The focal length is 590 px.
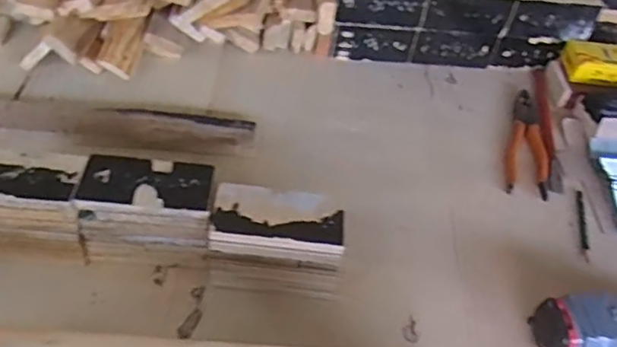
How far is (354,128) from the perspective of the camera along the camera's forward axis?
0.747 meters

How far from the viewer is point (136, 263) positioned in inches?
22.46

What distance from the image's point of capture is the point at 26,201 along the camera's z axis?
1.640ft

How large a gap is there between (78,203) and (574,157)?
58.6 cm

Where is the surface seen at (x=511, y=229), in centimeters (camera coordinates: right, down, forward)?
(22.6, 6.2, 65.3)

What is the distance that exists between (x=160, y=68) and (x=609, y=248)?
1.903 feet

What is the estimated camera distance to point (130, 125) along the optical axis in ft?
2.182

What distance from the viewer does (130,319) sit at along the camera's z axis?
0.540m

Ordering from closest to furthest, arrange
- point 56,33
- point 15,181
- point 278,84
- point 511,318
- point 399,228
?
point 15,181 → point 511,318 → point 399,228 → point 56,33 → point 278,84

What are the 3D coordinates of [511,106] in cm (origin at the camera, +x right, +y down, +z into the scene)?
(27.3, -8.9, 78.9)

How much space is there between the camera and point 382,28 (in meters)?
0.802

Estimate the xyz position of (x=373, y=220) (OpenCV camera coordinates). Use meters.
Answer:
(0.071, 0.051, 0.640)

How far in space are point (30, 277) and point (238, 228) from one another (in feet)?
0.661

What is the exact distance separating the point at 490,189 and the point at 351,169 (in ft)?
0.540

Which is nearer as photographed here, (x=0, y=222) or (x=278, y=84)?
(x=0, y=222)

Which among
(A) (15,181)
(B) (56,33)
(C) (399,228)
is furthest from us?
(B) (56,33)

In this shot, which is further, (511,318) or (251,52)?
(251,52)

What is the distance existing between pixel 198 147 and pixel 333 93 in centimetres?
21.6

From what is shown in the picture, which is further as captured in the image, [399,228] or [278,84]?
[278,84]

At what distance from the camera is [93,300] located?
54.3 centimetres

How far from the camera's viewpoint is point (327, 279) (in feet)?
1.786

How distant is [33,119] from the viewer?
68.4 centimetres

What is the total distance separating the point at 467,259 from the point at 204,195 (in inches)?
11.28
